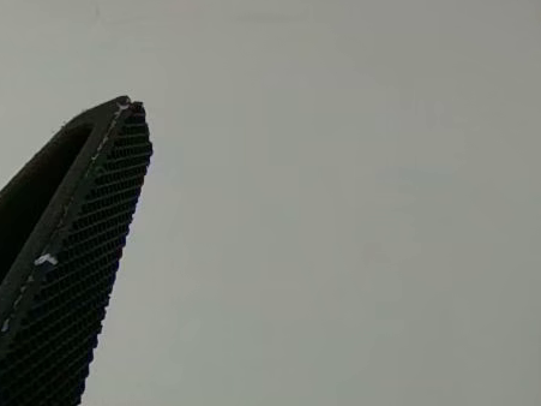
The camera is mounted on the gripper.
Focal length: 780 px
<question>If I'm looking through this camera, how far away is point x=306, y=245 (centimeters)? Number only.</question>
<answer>30.3</answer>
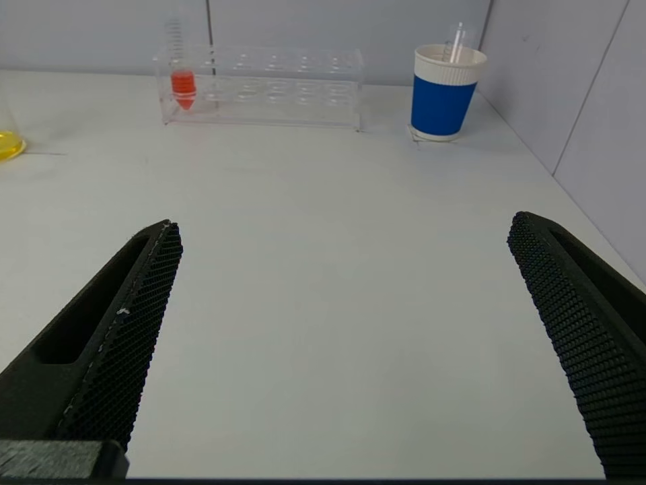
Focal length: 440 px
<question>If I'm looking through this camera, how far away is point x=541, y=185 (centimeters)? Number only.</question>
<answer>44.6</answer>
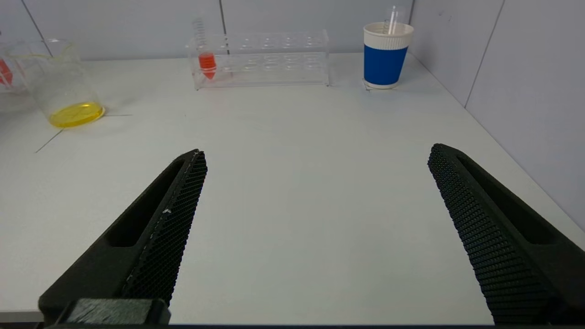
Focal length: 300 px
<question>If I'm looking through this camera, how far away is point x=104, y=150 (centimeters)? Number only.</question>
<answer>38.2</answer>
